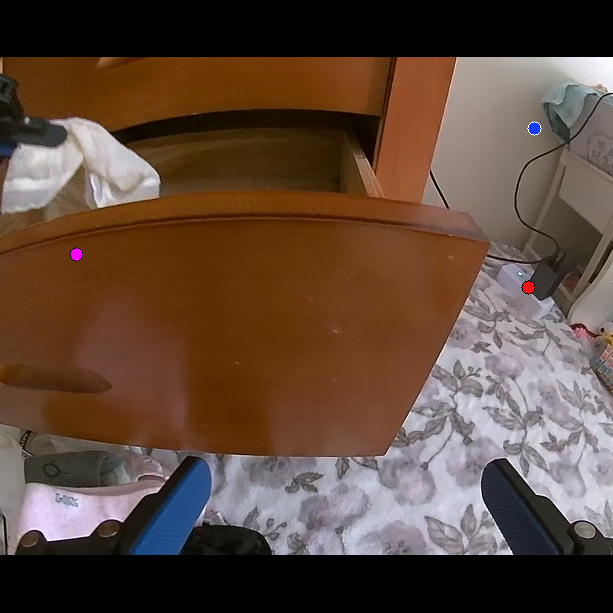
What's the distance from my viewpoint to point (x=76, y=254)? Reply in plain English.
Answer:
From the lens, point (x=76, y=254) is about 8.3 cm away.
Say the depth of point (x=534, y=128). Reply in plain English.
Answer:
The image puts point (x=534, y=128) at a depth of 47.2 cm.
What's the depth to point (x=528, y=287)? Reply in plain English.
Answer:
The distance between the lens and point (x=528, y=287) is 46.8 cm.
